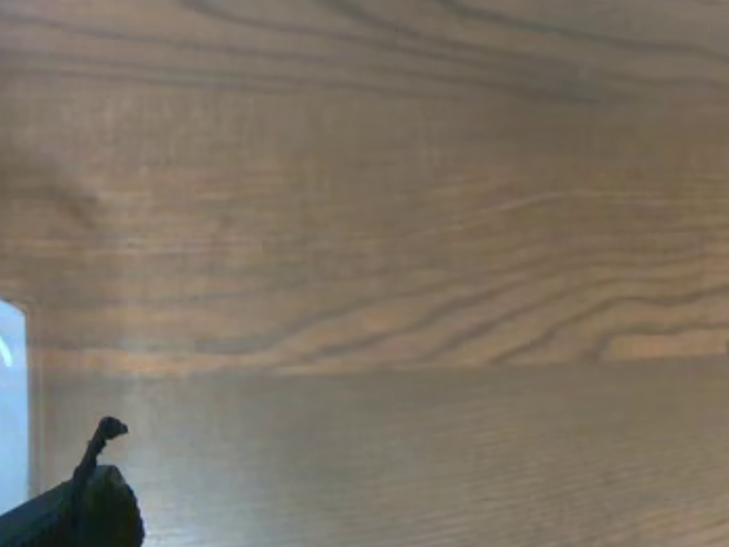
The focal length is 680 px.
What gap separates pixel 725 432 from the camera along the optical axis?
45.8 centimetres

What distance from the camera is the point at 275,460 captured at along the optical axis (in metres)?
0.44

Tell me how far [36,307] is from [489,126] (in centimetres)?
31.7

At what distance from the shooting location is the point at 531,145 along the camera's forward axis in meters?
0.48

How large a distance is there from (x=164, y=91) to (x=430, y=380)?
0.857 ft

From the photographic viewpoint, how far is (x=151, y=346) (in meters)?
0.44

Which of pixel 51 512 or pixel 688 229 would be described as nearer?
pixel 51 512

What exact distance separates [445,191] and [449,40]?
0.378ft

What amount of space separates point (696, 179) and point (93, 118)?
42.8 centimetres

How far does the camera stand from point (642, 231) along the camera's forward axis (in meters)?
0.48

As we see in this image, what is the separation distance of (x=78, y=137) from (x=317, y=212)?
0.519ft

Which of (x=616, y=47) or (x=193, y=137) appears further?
(x=616, y=47)

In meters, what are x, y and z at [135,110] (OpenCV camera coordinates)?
(-0.148, -0.107, 0.468)

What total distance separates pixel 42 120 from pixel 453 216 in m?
0.27

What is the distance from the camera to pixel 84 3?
1.570 feet

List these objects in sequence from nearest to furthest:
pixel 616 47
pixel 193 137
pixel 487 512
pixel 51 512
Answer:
pixel 51 512 → pixel 487 512 → pixel 193 137 → pixel 616 47

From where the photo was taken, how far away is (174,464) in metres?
0.43

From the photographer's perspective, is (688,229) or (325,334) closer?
(325,334)

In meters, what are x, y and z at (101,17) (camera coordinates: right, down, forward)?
(-0.173, -0.171, 0.478)

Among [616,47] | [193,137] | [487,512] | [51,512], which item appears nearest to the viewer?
[51,512]

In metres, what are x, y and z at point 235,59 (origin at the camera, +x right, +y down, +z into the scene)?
(-0.086, -0.146, 0.479)

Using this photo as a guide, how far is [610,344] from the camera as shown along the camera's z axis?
463 mm

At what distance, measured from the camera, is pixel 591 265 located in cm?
47.2
